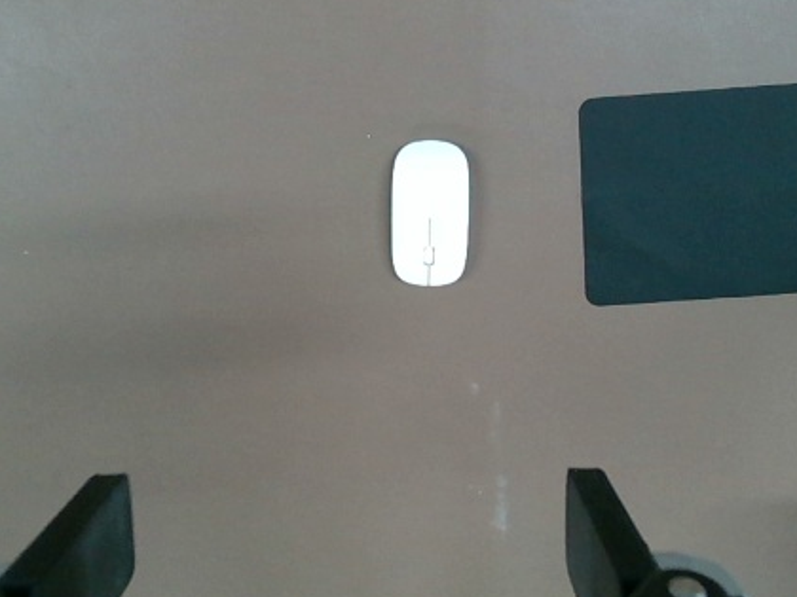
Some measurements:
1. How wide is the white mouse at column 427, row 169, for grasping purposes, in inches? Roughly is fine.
~2 inches
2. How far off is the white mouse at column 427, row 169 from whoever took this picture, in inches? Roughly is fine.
~22 inches
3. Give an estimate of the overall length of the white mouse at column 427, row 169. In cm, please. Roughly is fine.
~11 centimeters
